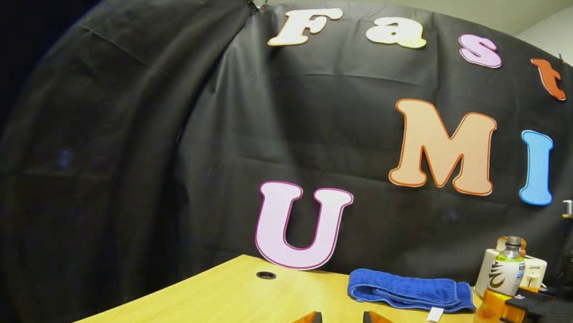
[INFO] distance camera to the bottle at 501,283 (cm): 21.8
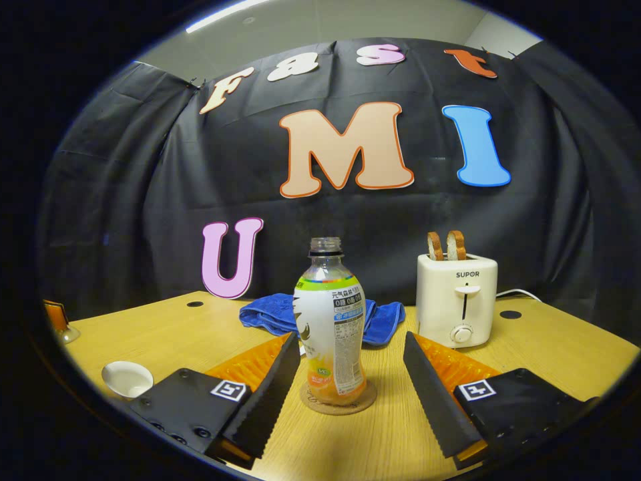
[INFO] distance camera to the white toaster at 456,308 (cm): 26.1
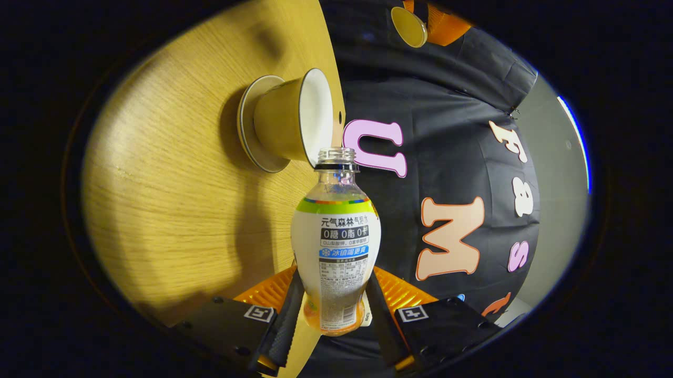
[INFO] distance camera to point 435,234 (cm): 61.7
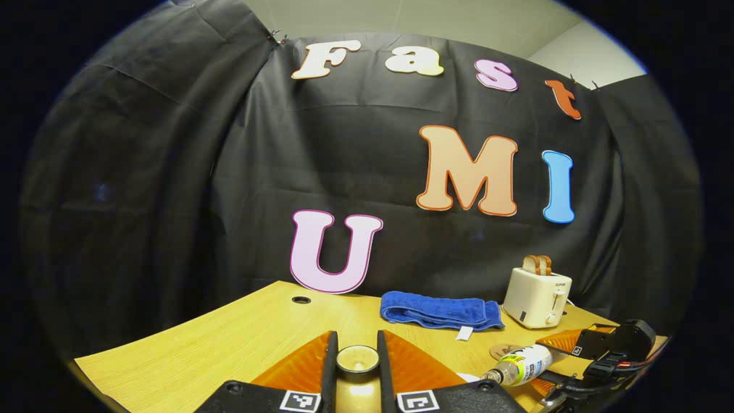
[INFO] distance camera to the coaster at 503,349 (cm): 35.2
